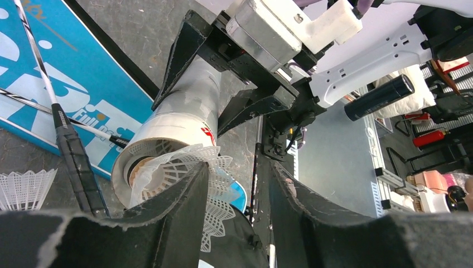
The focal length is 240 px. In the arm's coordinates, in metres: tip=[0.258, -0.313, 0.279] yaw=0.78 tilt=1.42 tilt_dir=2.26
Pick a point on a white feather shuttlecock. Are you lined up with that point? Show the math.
White feather shuttlecock: pixel (25, 187)
Going straight down, the gripper lands at: (227, 170)
Error right in the picture ≈ -0.134 m
Error up in the picture ≈ 0.020 m (measured in the arm's xy plane; from this camera angle, the point appears below the landing spot)
Picture right, in the arm's axes = (cos(yaw), sin(yaw)) = (cos(0.78), sin(0.78)) = (0.711, 0.703)
Picture up, in the arm's axes = (-sin(yaw), cos(yaw)) = (-0.703, 0.711)
Move = error right · picture right + error up · picture up = -0.134 · (0.711, 0.703) + 0.020 · (-0.703, 0.711) = (-0.109, -0.080) m
Goal = tip + move = (0.258, -0.313) + (-0.109, -0.080) = (0.149, -0.393) m
Distance to move = √((-0.109)² + (-0.080)²) = 0.135 m
Lined up (within 0.02 m)? 0.135 ≥ 0.02, so no
